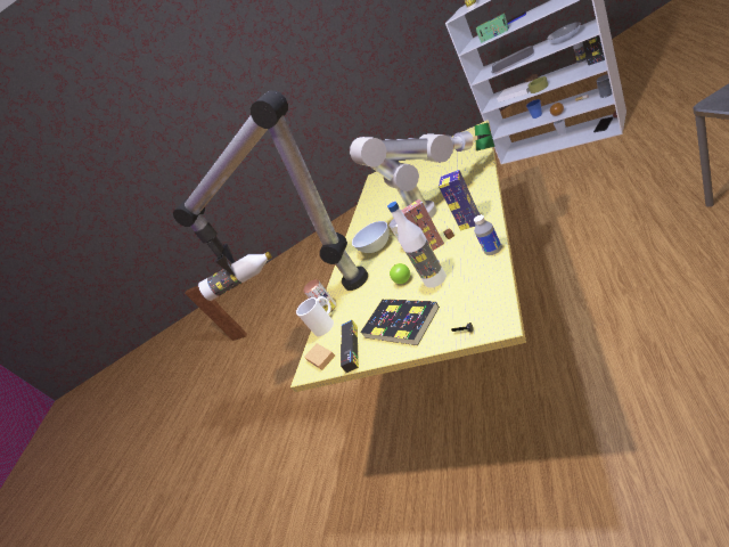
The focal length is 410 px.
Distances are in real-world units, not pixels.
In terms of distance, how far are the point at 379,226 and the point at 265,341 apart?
1.503m

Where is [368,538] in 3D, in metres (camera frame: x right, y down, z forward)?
(0.014, 0.929, 1.445)

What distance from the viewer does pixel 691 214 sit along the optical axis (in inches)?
69.82

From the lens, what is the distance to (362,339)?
1288 mm

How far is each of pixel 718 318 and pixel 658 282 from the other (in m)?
0.254

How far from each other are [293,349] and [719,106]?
2.314m

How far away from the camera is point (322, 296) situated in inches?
56.70

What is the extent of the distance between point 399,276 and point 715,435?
3.282 feet

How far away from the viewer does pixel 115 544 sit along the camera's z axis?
2.091 m

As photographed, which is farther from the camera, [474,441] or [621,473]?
[474,441]

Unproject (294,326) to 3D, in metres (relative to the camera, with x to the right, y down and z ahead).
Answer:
(-0.475, 0.359, 2.791)

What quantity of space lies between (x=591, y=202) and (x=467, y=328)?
1537mm

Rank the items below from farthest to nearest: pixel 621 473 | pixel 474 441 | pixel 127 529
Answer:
1. pixel 127 529
2. pixel 474 441
3. pixel 621 473

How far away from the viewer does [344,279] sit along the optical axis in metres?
1.556

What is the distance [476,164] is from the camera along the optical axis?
5.873ft

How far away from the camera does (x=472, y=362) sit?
70.33 inches

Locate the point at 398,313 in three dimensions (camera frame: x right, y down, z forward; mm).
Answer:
(102, 123, 1248)

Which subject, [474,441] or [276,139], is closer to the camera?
[276,139]

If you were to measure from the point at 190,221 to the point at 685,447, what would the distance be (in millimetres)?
1740

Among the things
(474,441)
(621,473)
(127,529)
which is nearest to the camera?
(621,473)

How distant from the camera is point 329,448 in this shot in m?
1.839

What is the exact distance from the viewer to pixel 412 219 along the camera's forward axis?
4.546 ft

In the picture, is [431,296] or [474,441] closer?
[431,296]
